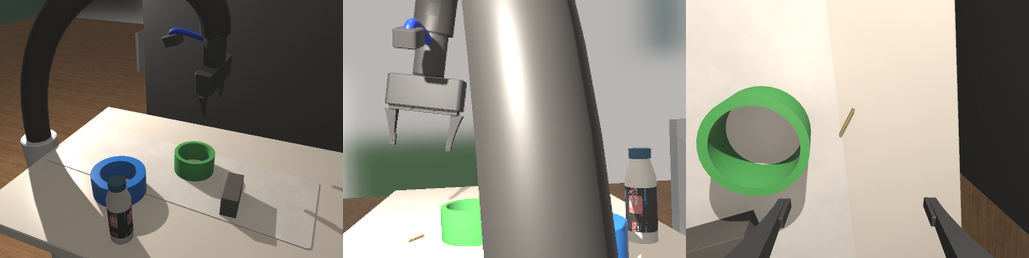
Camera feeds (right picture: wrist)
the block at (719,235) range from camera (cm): 26
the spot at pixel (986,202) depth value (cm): 130
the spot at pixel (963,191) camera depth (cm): 126
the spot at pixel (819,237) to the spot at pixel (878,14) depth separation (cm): 7
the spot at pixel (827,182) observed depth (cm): 30
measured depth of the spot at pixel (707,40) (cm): 24
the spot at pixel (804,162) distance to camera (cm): 24
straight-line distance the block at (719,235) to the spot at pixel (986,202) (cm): 132
